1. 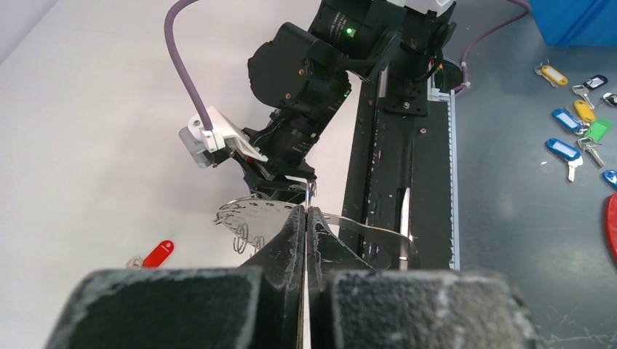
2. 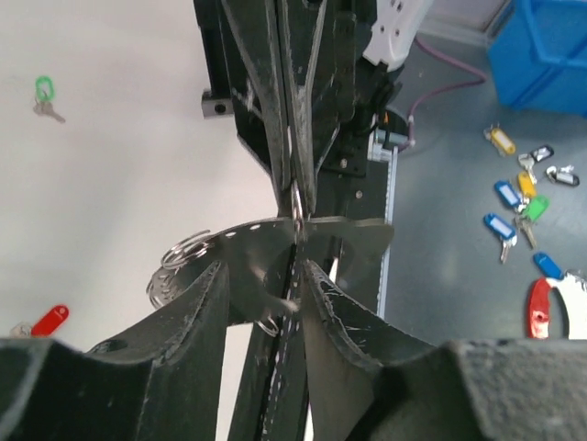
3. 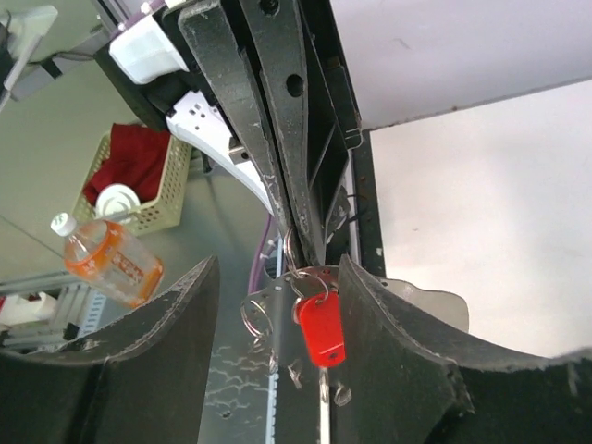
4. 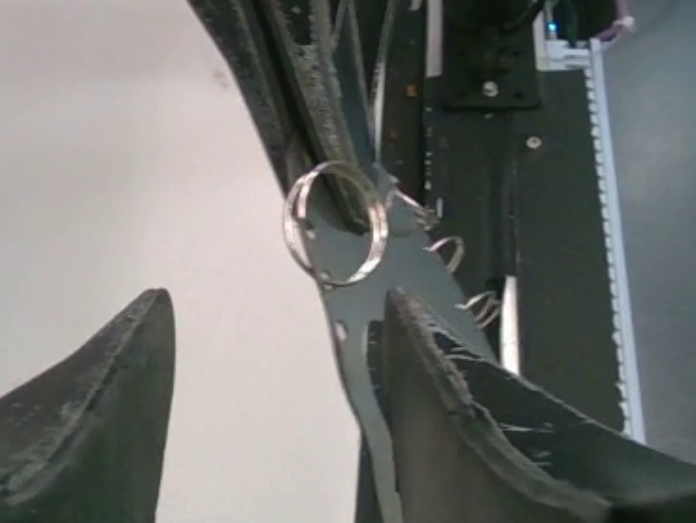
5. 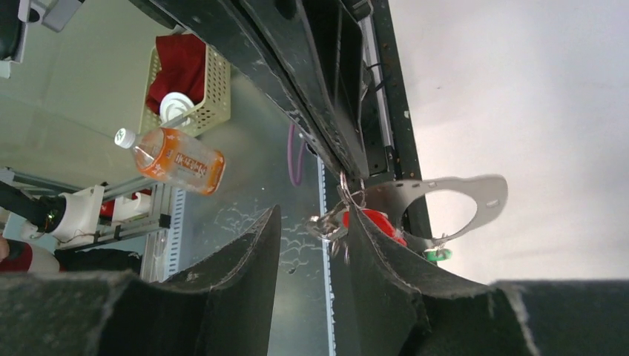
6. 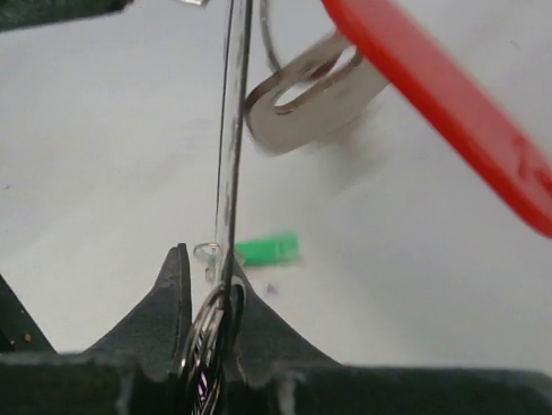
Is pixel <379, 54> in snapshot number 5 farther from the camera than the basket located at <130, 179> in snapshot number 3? No.
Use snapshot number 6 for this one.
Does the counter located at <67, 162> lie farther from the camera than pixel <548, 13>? No.
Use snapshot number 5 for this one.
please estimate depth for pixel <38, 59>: 107.9 centimetres.
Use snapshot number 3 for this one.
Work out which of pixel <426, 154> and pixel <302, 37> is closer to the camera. Pixel <302, 37>.
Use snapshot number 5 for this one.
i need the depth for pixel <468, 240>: 40.5 centimetres.
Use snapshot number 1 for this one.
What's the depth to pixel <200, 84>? 57.3 centimetres.
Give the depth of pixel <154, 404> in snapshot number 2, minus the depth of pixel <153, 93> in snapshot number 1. -51.2 centimetres.
